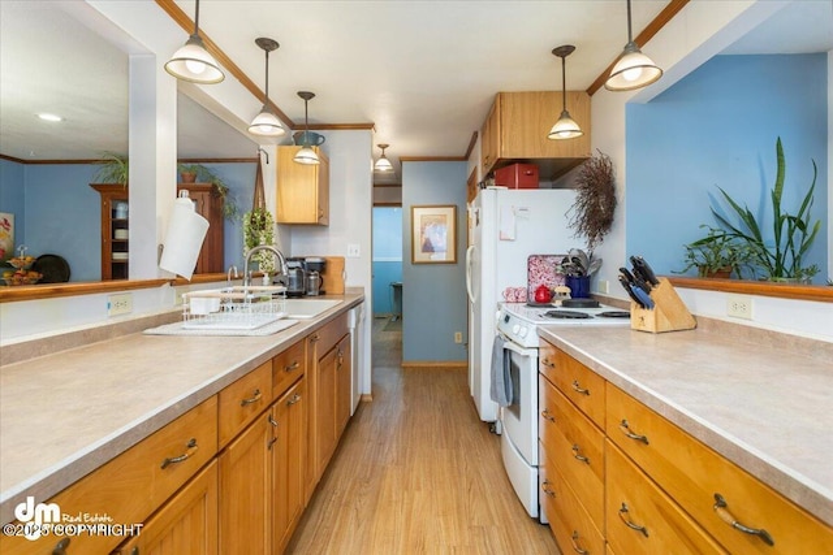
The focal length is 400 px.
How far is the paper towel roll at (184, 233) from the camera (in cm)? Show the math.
Opposite edges: (194, 202), (171, 273)
True span across the view ≈ 33.8 cm
Span in the image = √((194 − 171)² + (273 − 202)²) = 75 px
Distance = focal length × true span ÷ span in the image = 400 × 33.8 ÷ 75 = 180.3 cm
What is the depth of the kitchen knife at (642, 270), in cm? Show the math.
Opposite edges: (631, 255), (654, 286)
True span across the view ≈ 16.1 cm
Span in the image = √((654 − 631)² + (286 − 255)²) = 39 px
Distance = focal length × true span ÷ span in the image = 400 × 16.1 ÷ 39 = 165.1 cm
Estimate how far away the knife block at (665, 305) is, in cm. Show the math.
Opposite edges: (630, 320), (696, 320)
True span across the view ≈ 27.7 cm
Span in the image = 696 − 630 = 66 px
Distance = focal length × true span ÷ span in the image = 400 × 27.7 ÷ 66 = 167.9 cm
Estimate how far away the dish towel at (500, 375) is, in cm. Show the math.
Opposite edges: (501, 336), (501, 407)
True span across the view ≈ 38.8 cm
Span in the image = 407 − 336 = 71 px
Distance = focal length × true span ÷ span in the image = 400 × 38.8 ÷ 71 = 218.6 cm
